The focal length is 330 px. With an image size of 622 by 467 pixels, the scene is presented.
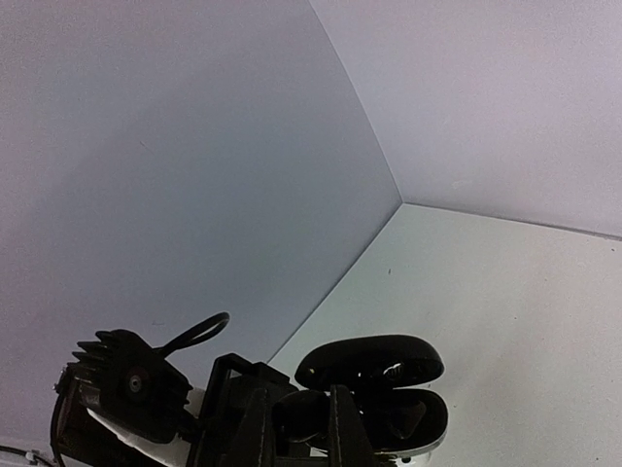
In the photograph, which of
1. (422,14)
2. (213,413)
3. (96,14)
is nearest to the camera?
(213,413)

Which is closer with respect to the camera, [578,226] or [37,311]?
[37,311]

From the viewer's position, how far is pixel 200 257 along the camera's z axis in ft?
1.64

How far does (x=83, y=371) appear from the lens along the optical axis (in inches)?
3.97

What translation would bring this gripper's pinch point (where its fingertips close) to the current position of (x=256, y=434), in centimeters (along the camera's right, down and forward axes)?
(-1.1, -0.4, -2.4)

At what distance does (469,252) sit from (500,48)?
36.5 cm

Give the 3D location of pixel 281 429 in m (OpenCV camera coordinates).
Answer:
(-0.007, 0.056, 0.085)

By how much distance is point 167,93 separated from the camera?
0.42m

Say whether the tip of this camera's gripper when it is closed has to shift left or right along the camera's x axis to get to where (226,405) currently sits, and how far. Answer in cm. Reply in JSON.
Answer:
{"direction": "left", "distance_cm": 4.2}

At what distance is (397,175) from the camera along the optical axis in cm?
74.4

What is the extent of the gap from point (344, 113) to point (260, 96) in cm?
19.2

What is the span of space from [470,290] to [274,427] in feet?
1.71

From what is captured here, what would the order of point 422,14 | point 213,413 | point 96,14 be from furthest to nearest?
point 422,14, point 96,14, point 213,413

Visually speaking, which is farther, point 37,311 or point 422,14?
point 422,14

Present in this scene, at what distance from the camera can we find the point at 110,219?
0.41 metres

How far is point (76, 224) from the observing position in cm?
37.5

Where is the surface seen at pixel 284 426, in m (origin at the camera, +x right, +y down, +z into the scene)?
(-0.006, 0.055, 0.085)

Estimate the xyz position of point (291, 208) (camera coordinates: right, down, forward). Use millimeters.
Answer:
(-23, -45, 592)

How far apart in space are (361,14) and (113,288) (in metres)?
0.60

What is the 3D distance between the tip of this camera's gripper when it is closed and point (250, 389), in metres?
0.08

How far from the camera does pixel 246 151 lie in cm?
52.0

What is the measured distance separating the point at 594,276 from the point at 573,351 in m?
0.14

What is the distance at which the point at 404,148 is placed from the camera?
26.39 inches

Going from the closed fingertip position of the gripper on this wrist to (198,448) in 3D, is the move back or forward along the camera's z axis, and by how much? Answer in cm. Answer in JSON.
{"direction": "forward", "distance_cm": 5.4}

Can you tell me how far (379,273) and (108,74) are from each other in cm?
58.6

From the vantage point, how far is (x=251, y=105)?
1.673 ft

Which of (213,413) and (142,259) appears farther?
(142,259)
